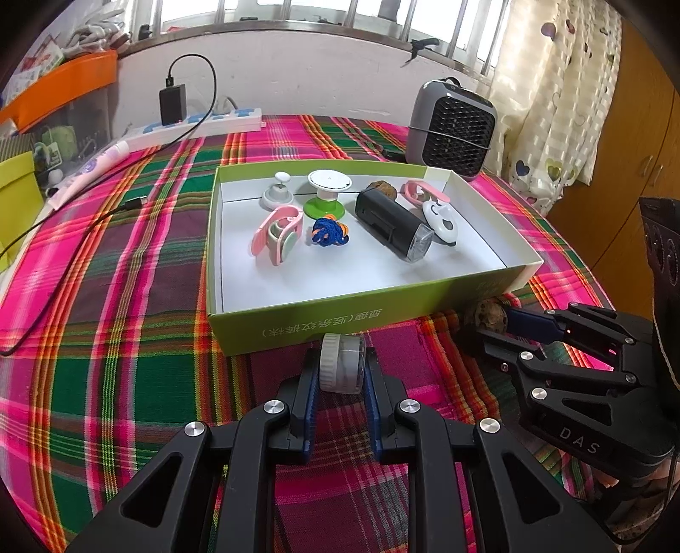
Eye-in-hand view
1. Estimate depth: the spot at pixel (429, 214).
Close to 202 mm.
2. From the camera, how far is the spot at pixel (345, 67)?
Its depth is about 423 mm.
3. Any idea how far the spot at pixel (429, 214) is from the spot at pixel (345, 67)?
It's about 483 mm.
